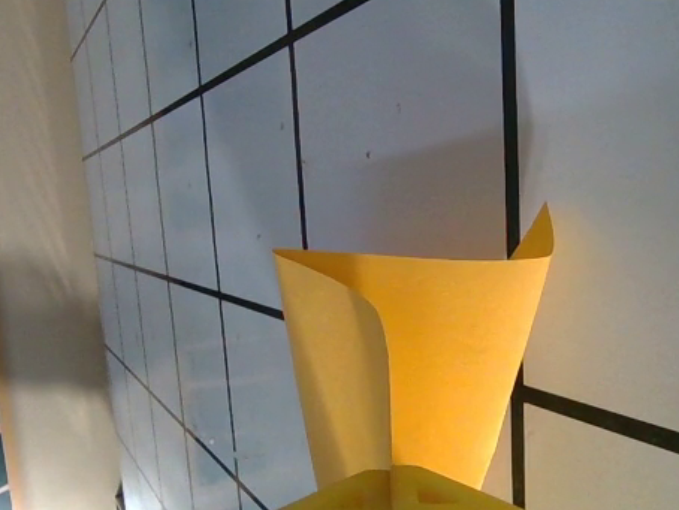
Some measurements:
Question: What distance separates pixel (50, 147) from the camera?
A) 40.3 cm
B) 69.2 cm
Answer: B)

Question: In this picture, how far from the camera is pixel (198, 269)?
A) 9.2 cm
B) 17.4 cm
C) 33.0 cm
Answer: C)

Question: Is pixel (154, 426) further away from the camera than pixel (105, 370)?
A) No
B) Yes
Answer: A)

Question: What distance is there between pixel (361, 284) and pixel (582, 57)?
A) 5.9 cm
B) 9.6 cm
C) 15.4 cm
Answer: A)

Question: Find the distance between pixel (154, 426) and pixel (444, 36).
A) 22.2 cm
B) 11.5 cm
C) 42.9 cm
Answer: C)

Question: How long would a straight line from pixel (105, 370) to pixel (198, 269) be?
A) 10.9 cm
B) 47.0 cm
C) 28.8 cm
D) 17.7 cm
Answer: B)

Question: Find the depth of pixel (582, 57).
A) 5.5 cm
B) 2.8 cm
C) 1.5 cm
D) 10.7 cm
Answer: D)

